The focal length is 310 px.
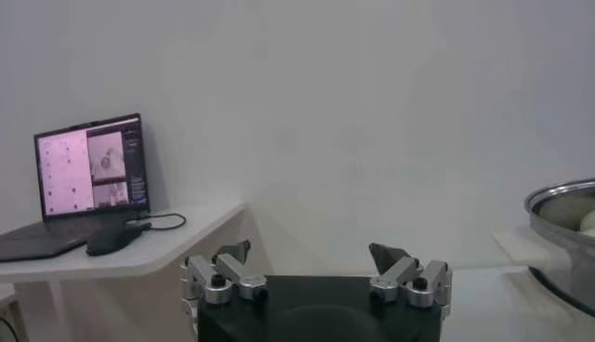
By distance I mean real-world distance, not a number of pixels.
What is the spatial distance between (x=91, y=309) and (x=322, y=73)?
0.96 meters

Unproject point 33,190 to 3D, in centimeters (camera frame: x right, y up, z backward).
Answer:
(-80.8, -5.7, -92.2)

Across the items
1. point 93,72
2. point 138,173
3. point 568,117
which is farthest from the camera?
point 93,72

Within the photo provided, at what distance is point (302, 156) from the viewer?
2.316 feet

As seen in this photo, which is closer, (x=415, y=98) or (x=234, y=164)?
(x=415, y=98)

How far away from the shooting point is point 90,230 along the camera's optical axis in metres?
0.63

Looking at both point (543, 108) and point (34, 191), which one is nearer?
point (543, 108)

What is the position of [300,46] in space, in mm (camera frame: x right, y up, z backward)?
(4, 280, -677)

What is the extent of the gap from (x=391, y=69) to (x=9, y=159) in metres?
1.14

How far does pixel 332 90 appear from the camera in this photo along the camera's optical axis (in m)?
0.67

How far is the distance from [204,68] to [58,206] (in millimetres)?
562

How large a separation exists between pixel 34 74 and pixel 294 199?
0.83 m

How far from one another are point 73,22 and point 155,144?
402 mm

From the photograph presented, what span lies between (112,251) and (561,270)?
592mm

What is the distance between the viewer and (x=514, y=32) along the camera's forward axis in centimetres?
57.5

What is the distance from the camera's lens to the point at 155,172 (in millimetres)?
808

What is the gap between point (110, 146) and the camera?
784 mm

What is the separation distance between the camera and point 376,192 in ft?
2.21

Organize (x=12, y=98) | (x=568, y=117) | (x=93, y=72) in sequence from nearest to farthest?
1. (x=568, y=117)
2. (x=93, y=72)
3. (x=12, y=98)

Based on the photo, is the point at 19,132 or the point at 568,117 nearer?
the point at 568,117

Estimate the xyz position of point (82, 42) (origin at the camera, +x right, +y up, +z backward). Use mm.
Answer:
(-584, 350, -815)

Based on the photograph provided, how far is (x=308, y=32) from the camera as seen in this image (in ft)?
2.19

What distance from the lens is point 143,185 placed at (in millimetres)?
759
